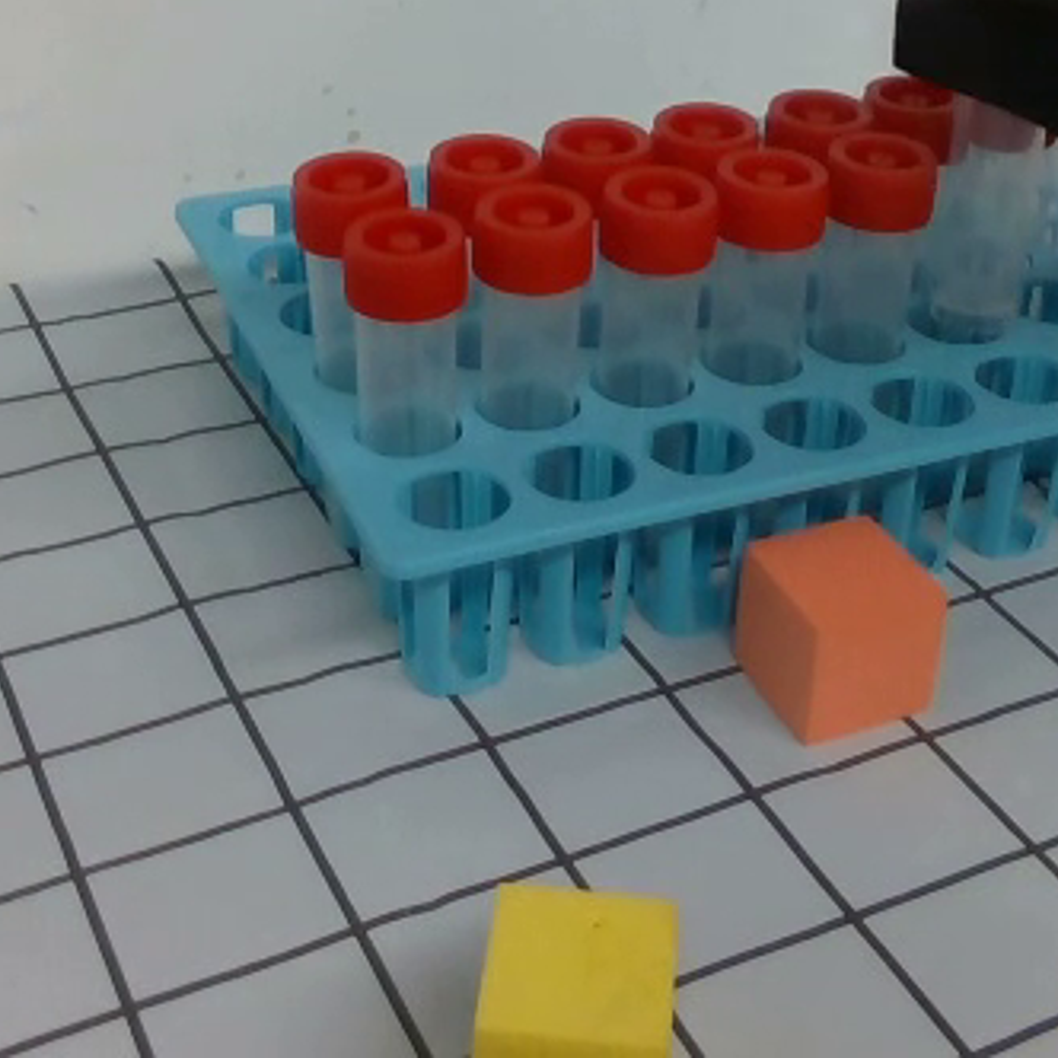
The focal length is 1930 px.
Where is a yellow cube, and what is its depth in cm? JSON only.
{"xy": [584, 963], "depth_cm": 34.7}
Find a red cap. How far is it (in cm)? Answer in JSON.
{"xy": [348, 183], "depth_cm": 47.8}
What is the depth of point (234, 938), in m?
0.381
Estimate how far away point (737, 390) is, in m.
0.480
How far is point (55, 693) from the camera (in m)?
0.442
